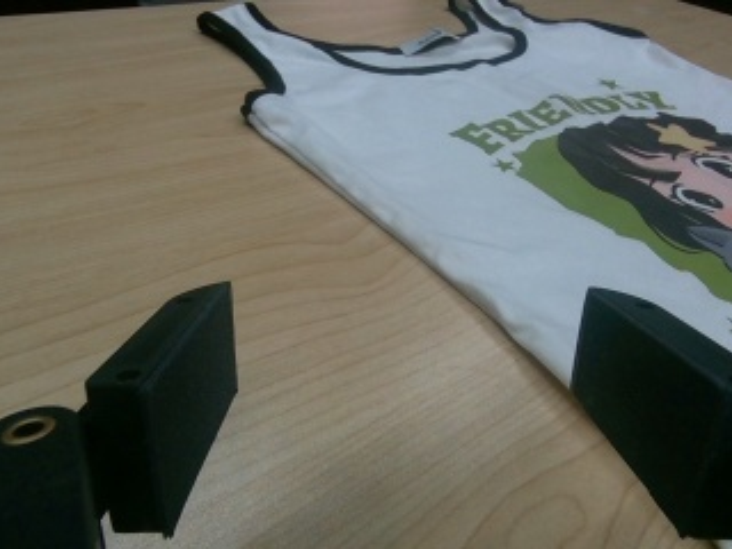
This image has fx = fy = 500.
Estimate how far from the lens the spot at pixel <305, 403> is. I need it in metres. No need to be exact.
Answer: around 0.14 m
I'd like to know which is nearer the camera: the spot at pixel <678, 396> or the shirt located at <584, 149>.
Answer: the spot at pixel <678, 396>
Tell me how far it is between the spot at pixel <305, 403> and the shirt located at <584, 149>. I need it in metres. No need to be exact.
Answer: around 0.22 m
